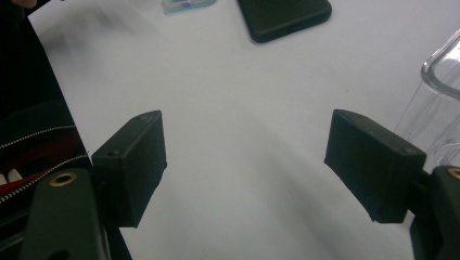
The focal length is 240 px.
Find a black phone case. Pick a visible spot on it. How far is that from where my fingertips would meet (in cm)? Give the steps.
Where the fingertips would meet: at (248, 143), depth: about 11.2 cm
Black phone case: at (275, 17), depth: about 22.4 cm
Ahead = object depth - fingertip depth = 22.4 - 11.2 = 11.2 cm
Right of the fingertips: about 3.5 cm
Down from the fingertips: about -11.4 cm
Distance = sqrt(ahead^2 + right^2 + down^2) = sqrt(11.2^2 + 3.5^2 + (-11.4)^2) = 16.4 cm
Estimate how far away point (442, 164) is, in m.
0.129
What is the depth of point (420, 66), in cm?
16.6
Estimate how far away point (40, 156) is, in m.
0.248
